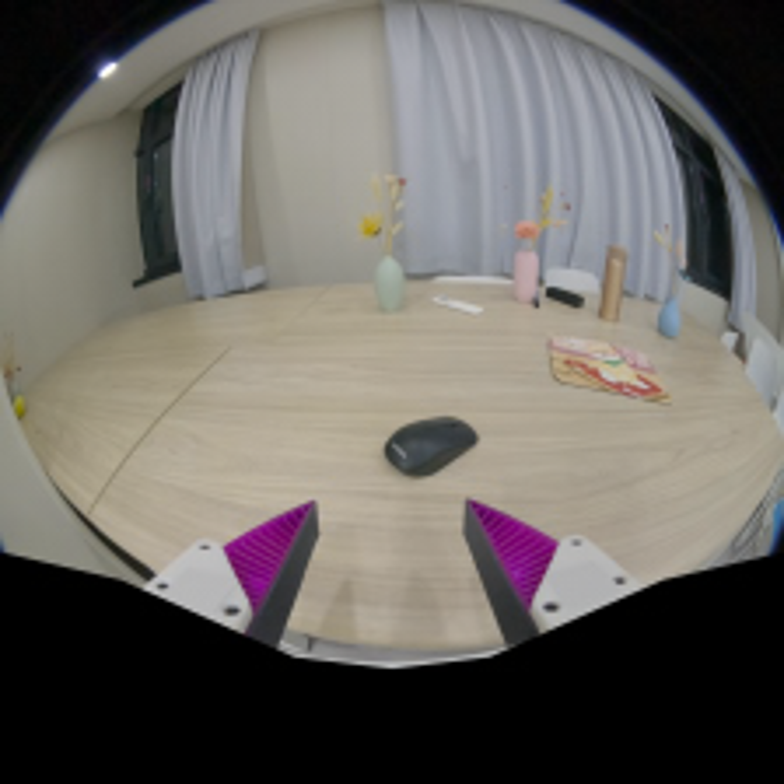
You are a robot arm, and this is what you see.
Prompt: So in this shot, is the mouse at 421,446 right or left of the tan cylinder at 617,257?
Response: left

Prompt: Is the measured width of the mouse at 421,446 above 100 millimetres?
Response: nope

Prompt: To get to the tan cylinder at 617,257, what vertical direction in the photo does the mouse at 421,446 need to move in?
Response: up

Prompt: Ignoring horizontal offset, is the pink vase at 526,264 down or up from the mouse at 421,446 in the frame?
Response: up

Prompt: Judging by depth from the camera, is the pink vase at 526,264 closer or farther than the mouse at 421,446?
Response: farther

